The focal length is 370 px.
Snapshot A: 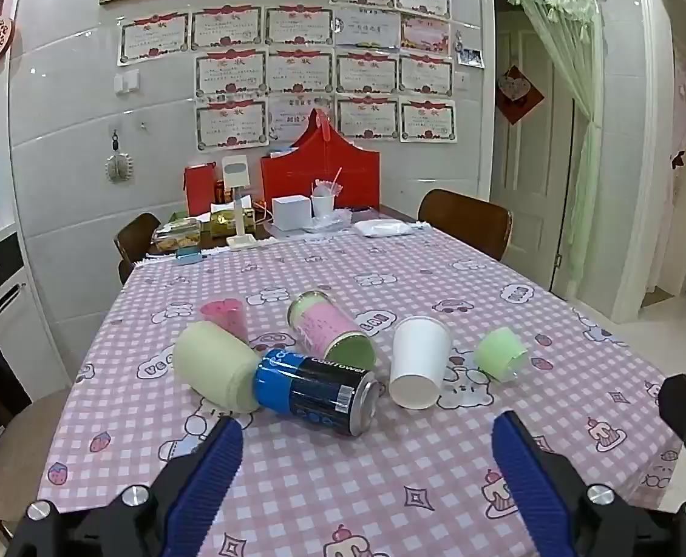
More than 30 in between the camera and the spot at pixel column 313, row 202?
Yep
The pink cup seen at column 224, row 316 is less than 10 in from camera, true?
Nope
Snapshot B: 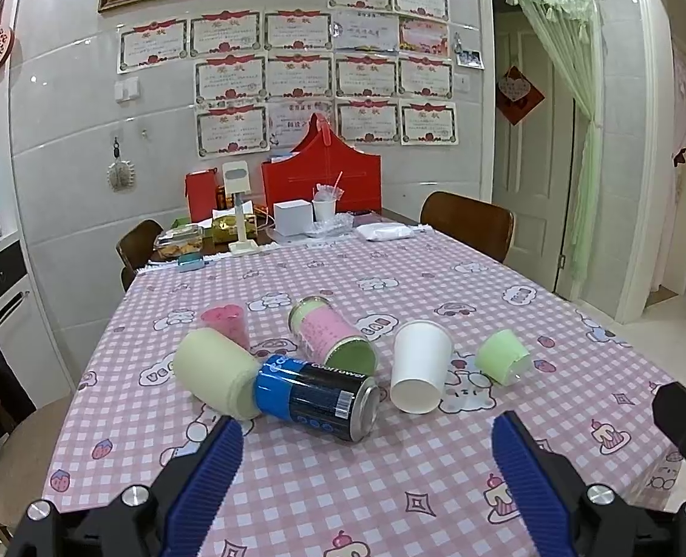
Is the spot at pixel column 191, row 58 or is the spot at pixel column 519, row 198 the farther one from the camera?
The spot at pixel column 519, row 198
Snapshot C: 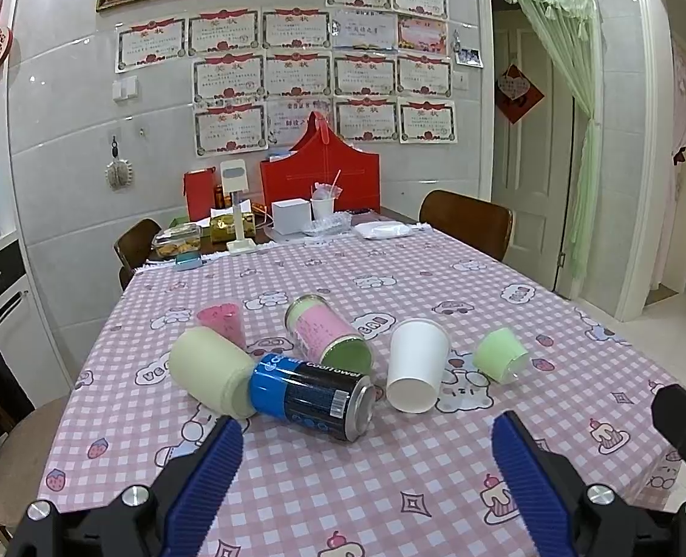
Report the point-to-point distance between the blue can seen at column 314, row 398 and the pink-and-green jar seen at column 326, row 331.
About 4.1 in
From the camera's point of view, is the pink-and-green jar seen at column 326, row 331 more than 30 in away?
Nope
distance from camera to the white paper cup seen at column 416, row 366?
About 14.4 in
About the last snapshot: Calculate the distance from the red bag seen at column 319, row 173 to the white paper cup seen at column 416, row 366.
About 40.3 in
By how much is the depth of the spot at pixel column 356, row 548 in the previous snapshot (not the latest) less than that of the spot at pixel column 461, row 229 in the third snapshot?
34.6 in
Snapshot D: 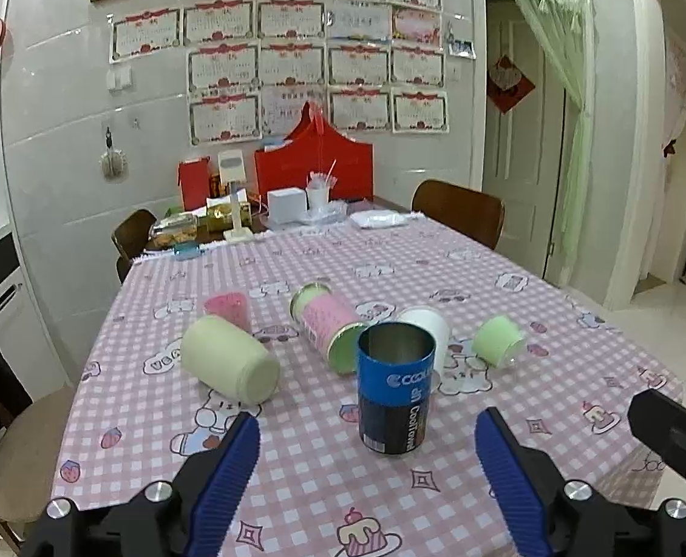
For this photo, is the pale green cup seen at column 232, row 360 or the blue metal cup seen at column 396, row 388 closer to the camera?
The blue metal cup
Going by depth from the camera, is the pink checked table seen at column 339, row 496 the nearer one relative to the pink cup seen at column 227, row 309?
Yep
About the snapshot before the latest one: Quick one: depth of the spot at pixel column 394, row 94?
About 57.1 in
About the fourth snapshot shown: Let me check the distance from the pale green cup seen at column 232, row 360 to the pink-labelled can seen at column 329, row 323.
About 4.8 in
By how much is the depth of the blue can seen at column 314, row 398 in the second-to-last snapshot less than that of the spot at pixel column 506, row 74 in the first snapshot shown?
71.7 in
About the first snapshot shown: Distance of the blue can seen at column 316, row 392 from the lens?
About 13.1 in
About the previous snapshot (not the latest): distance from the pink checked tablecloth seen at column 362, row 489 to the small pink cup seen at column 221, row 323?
About 10.7 in
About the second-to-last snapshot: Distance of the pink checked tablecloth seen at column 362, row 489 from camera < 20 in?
Yep
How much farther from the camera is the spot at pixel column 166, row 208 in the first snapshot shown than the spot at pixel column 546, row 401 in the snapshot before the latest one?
38.1 in
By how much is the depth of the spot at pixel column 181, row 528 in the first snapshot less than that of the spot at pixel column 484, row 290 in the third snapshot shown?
23.4 in
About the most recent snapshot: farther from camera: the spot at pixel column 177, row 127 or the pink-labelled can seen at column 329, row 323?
The spot at pixel column 177, row 127
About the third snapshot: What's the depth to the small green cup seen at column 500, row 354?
About 15.3 in
